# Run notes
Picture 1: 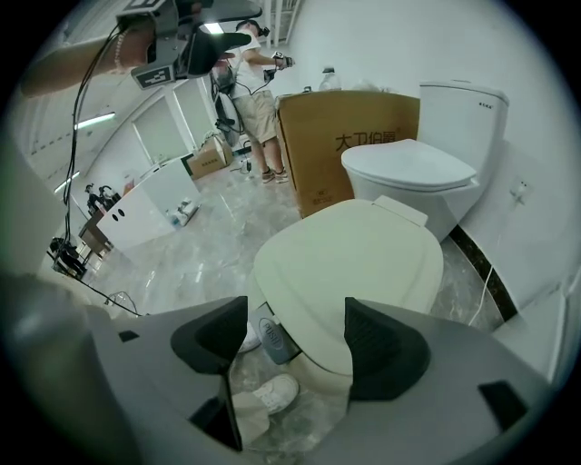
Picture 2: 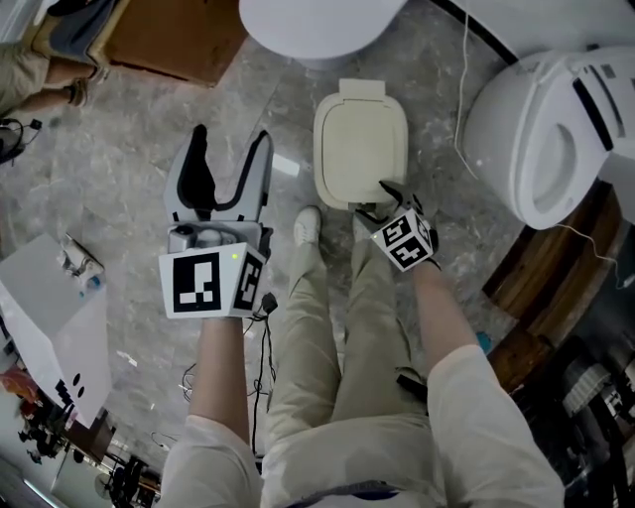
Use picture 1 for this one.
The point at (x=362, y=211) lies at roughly 22 centimeters from the camera.
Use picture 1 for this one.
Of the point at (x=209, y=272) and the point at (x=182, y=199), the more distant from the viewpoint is the point at (x=182, y=199).
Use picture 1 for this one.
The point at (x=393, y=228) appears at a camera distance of 18 centimeters.
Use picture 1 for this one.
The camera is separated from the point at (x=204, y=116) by 237 centimeters.
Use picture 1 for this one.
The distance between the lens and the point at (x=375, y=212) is 21 centimeters.
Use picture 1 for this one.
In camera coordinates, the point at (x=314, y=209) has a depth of 79 centimeters.
